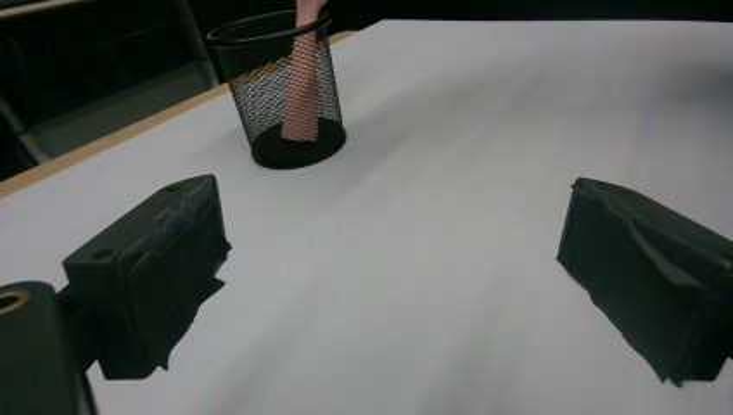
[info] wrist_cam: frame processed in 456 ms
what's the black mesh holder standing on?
it's standing on a white tabletop.
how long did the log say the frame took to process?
the log says it took 456 ms.
Distance between the spot at pixel (377, 270) and the cup at pixel (279, 85) please
Tell me briefly.
~14.8cm
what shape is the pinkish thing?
it's long and narrow.
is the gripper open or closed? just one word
open
